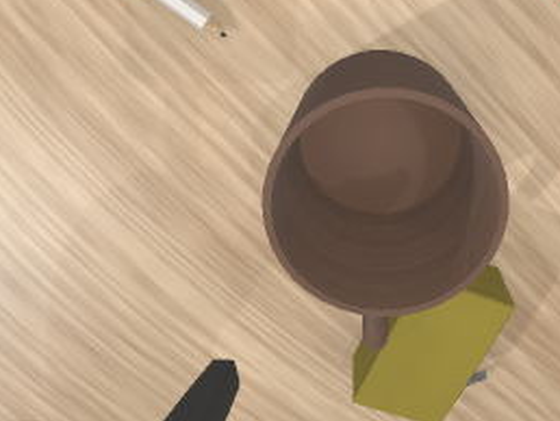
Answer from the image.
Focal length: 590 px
**Question:** How far is the block near (433, 352) from the mug near (385, 192)?
**Answer:** The Euclidean distance from the block near (433, 352) to the mug near (385, 192) measures 81 mm.

**Question:** does the block near (433, 352) exceed 600 mm in distance from the camera
(Y/N)
**Answer:** N

**Question:** Of the spot at (185, 356) and the spot at (406, 246), which is a longer way from the camera?
**Answer:** Between the spot at (185, 356) and the spot at (406, 246), the greater distance from the camera belongs to the spot at (185, 356).

**Question:** How far does the mug near (385, 192) lie from the point of view of this shot?
**Answer:** Seen from the camera, the mug near (385, 192) lies at a depth of 283 mm.

**Question:** How far into the scene is the spot at (98, 22), counting from the camera?
**Answer:** Relative to the camera, the spot at (98, 22) sits at a depth of 275 mm.

**Question:** Estimate the camera's range to the spot at (157, 313).
**Answer:** In camera coordinates, the spot at (157, 313) has a depth of 334 mm.

**Question:** Under 300 mm from the camera, the spot at (320, 294)? (Y/N)
**Answer:** Y

**Question:** Now find how far the spot at (406, 246) is from the spot at (185, 356).
**Answer:** Between the spot at (185, 356) and the spot at (406, 246), the distance is 162 mm.

